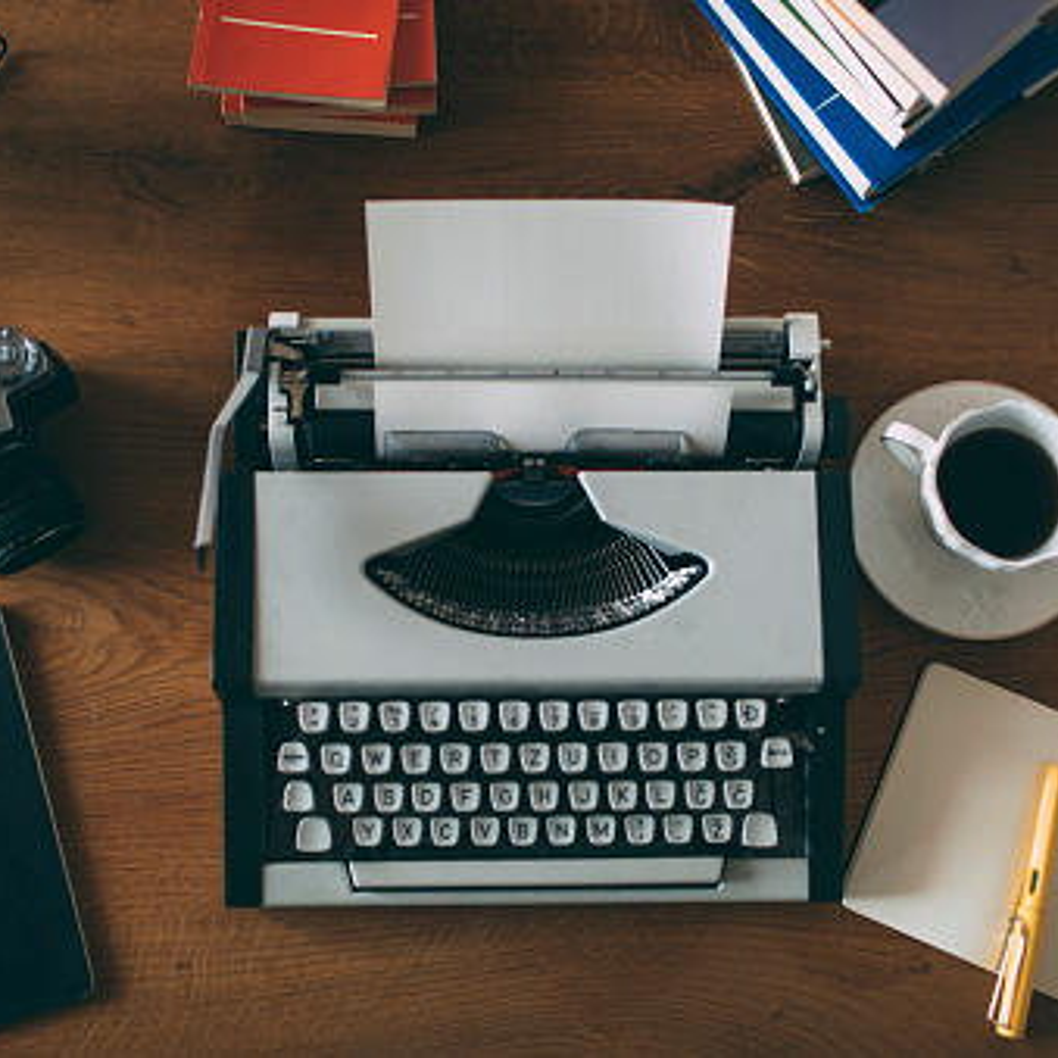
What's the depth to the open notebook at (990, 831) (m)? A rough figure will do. I'd say 0.81 meters.
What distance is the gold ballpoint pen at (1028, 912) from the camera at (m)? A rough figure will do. Around 0.79 meters.
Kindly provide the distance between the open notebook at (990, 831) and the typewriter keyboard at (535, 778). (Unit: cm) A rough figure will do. I'd say 24 centimeters.
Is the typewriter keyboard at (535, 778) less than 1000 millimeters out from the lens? Yes.
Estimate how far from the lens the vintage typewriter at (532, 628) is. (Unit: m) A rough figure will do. Around 0.77 meters.
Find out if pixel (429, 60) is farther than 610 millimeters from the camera Yes.
